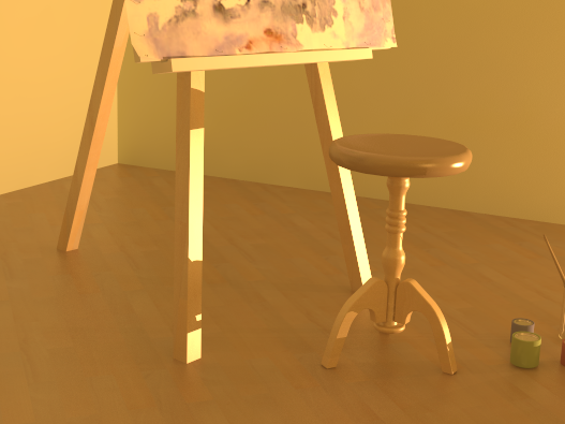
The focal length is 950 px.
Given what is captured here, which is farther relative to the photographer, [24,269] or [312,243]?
[312,243]

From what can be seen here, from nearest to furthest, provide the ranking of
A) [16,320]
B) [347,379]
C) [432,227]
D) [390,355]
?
[347,379] < [390,355] < [16,320] < [432,227]

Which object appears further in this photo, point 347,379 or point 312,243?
point 312,243

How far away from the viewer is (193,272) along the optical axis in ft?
7.79

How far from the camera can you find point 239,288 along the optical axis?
2931 mm

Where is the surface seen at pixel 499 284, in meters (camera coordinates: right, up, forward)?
(0.70, -0.23, 3.04)

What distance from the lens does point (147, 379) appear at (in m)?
2.26

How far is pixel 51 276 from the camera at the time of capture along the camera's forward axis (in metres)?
2.99

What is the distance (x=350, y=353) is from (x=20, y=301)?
982mm

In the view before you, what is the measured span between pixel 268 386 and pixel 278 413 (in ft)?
0.47

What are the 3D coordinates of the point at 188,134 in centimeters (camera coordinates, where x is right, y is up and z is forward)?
(-23, 19, 236)

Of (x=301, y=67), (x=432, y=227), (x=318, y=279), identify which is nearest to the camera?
(x=318, y=279)

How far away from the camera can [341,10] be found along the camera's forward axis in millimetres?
2729

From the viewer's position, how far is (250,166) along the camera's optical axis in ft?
14.5

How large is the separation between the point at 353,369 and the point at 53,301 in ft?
3.10

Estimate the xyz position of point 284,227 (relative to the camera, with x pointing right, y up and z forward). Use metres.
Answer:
(0.01, -0.06, 3.66)

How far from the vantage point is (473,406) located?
85.3 inches

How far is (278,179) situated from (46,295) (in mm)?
1739

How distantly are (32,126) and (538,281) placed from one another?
7.43 feet

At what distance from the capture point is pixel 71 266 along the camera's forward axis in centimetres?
309

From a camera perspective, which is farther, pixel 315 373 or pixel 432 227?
pixel 432 227

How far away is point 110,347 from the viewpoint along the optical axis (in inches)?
96.4

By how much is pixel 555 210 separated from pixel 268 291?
4.93 ft
